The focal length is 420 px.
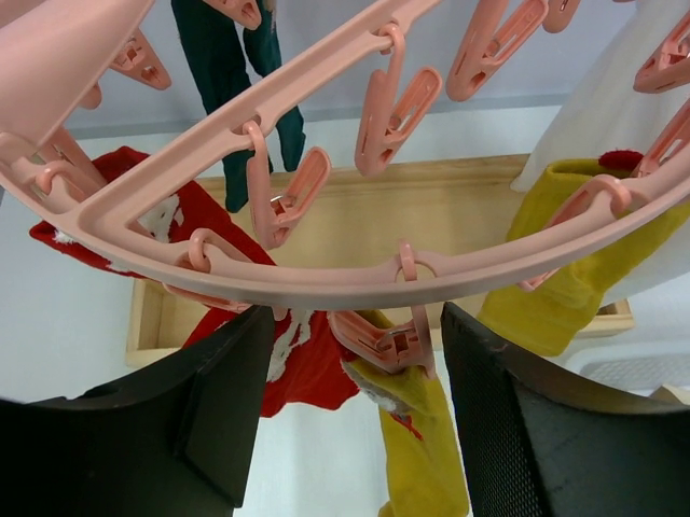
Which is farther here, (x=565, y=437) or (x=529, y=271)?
(x=529, y=271)

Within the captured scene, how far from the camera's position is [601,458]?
5.3cm

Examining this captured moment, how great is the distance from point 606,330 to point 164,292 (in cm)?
52.9

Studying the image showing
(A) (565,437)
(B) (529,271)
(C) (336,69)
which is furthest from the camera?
(C) (336,69)

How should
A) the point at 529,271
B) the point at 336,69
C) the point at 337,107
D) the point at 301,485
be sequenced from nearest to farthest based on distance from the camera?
1. the point at 529,271
2. the point at 336,69
3. the point at 301,485
4. the point at 337,107

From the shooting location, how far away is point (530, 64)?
0.604 meters

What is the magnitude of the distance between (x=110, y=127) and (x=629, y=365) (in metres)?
0.767

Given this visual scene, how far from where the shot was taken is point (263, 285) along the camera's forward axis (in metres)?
0.109

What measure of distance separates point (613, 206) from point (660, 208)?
1.1 cm

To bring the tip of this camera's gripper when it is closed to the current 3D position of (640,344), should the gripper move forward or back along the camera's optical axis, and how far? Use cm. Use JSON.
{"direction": "forward", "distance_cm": 24.9}

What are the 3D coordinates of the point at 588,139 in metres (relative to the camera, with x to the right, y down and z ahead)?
(0.234, -0.118, 0.411)

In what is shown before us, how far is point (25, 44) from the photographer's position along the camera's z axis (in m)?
0.137

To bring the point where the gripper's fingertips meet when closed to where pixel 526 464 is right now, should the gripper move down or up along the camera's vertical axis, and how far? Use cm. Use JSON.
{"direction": "down", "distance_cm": 1.8}

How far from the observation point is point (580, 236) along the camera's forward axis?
109 millimetres

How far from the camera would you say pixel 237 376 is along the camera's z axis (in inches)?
4.30

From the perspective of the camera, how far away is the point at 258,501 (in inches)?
17.77

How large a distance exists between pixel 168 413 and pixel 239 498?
5.5 cm

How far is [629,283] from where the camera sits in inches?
13.81

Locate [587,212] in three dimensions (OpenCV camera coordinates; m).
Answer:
(0.064, -0.013, 0.113)

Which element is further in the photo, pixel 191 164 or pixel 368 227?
pixel 368 227

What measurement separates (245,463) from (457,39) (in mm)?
588

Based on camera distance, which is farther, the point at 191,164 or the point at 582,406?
the point at 191,164

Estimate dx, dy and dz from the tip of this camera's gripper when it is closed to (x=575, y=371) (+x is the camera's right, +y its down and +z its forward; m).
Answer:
(0.209, 0.086, 0.242)

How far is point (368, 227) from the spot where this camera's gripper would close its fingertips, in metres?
0.422

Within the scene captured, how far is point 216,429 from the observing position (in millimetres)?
94

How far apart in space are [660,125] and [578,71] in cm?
36.0

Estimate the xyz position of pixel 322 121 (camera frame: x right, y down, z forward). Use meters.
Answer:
(-0.043, -0.212, 0.647)
